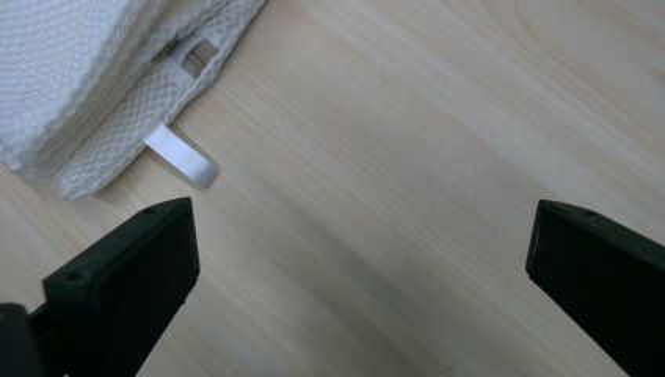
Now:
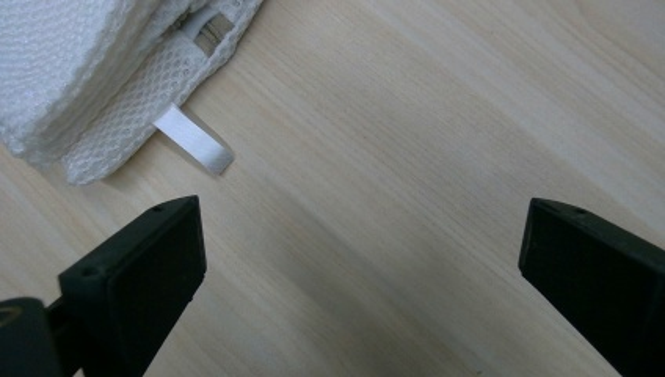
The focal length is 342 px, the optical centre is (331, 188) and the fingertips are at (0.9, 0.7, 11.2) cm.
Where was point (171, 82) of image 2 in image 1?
[160, 102]
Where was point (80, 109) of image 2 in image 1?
[74, 128]
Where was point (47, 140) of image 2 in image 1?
[42, 158]
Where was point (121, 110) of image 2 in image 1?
[113, 128]
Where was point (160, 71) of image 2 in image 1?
[150, 93]
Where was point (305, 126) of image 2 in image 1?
[285, 141]
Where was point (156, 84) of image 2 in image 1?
[145, 104]
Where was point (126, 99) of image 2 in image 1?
[117, 119]
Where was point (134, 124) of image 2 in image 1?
[124, 142]
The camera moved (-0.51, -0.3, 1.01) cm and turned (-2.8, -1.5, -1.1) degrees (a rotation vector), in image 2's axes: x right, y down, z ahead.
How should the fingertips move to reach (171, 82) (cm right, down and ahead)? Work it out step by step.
In image 1: (160, 102)
Lens distortion: small
Corrected for the turn = (160, 102) rotated by (2.8, 1.5, 1.1) degrees = (171, 82)
Parallax in x = 171 − 171 = 0 px, too small to triangulate
Depth by eye ≈ 13.0 cm
Right of the camera = (x − centre x) × depth ÷ focal length = (171 − 331) × 13.0 ÷ 342 = -6.1 cm
Down from the camera = (y − centre y) × depth ÷ focal length = (82 − 188) × 13.0 ÷ 342 = -4.0 cm
Offset = (right, down, depth) − fingertips = (-6.1, -4.0, 13.0) − (0.9, 0.7, 11.2) = (-7.0, -4.7, 1.8) cm
If I closed now, would that point be between the fingertips? no
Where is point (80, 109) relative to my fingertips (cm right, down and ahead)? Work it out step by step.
In image 1: (74, 128)
Lens distortion: small
Corrected for the turn = (74, 128) rotated by (2.8, 1.5, 1.1) degrees = (87, 107)
Parallax in x = 87 − 80 = 7 px, too small to triangulate
Depth by eye ≈ 11.9 cm
Right of the camera = (x − centre x) × depth ÷ focal length = (80 − 331) × 11.9 ÷ 342 = -8.7 cm
Down from the camera = (y − centre y) × depth ÷ focal length = (109 − 188) × 11.9 ÷ 342 = -2.7 cm
Offset = (right, down, depth) − fingertips = (-8.7, -2.7, 11.9) − (0.9, 0.7, 11.2) = (-9.6, -3.4, 0.7) cm
If I closed now, would that point be between the fingertips? no
